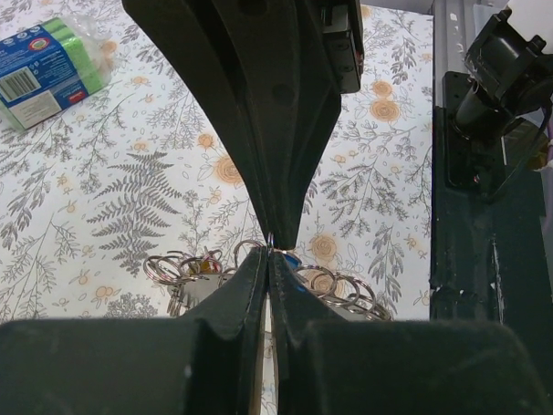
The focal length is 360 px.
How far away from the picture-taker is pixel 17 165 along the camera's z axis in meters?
0.419

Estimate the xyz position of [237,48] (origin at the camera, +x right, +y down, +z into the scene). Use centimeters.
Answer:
(-1.2, -5.0, 11.4)

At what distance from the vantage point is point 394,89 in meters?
0.505

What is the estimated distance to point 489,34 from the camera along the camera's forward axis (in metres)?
0.362

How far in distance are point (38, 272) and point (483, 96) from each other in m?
0.521

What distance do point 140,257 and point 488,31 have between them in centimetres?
42.4

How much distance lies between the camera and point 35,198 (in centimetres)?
39.9

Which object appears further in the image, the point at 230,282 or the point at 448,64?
the point at 448,64

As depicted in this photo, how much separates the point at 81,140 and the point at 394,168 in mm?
388

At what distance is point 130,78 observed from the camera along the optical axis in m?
0.495

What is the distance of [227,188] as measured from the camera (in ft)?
1.362

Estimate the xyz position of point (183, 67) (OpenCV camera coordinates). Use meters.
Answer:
(-0.032, -0.048, 0.123)

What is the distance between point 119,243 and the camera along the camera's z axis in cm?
37.7

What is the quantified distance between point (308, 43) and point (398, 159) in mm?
352

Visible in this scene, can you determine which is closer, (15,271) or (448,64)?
(15,271)

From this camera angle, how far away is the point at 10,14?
553 millimetres

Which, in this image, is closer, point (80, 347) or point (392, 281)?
point (80, 347)

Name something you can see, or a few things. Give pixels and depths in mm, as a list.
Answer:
- black base rail (479, 220): 409 mm
- blue-green packet (41, 69): 410 mm
